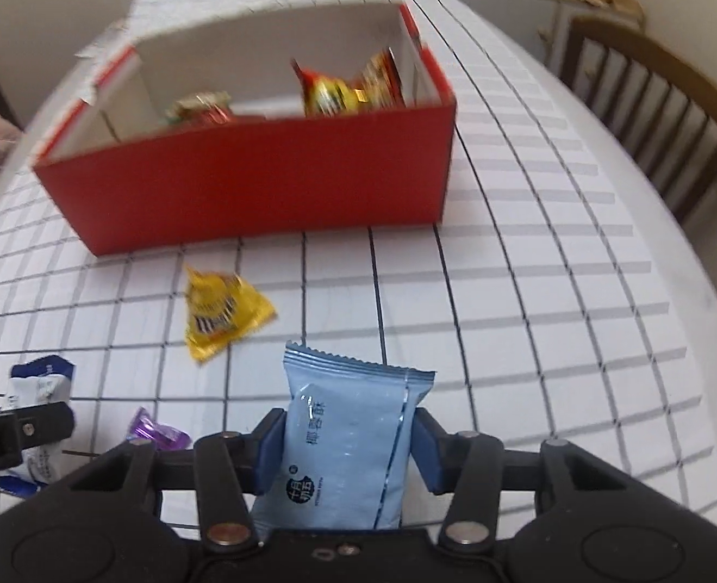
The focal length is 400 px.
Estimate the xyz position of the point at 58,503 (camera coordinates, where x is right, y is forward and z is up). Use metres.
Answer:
(-0.054, 0.050, -0.037)

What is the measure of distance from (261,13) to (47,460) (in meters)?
0.396

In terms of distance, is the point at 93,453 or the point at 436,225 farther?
the point at 436,225

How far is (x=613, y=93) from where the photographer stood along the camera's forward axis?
2.358ft

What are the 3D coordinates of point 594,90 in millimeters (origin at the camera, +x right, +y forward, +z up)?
(552, 747, 481)

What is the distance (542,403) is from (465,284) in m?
0.093

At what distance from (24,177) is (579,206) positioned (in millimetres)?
631

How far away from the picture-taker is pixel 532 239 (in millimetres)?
285

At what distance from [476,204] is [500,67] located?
280mm

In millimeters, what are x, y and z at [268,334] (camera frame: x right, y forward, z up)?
(-56, 247, -26)

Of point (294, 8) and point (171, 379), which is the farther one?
point (294, 8)

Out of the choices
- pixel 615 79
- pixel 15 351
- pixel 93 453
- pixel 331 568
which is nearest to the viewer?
pixel 331 568

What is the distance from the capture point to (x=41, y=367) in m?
0.166

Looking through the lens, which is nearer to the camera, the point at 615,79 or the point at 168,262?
the point at 168,262

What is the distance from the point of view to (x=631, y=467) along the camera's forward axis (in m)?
0.189

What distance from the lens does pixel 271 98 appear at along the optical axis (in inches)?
15.60

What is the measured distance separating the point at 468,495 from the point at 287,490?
0.241 ft

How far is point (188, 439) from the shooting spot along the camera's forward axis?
0.208 meters

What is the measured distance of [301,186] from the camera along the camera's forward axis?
246 mm

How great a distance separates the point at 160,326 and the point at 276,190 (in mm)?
120

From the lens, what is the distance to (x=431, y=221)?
288mm

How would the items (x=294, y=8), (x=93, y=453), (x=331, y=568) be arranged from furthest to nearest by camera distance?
(x=294, y=8)
(x=93, y=453)
(x=331, y=568)

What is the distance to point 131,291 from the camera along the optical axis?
0.269 m
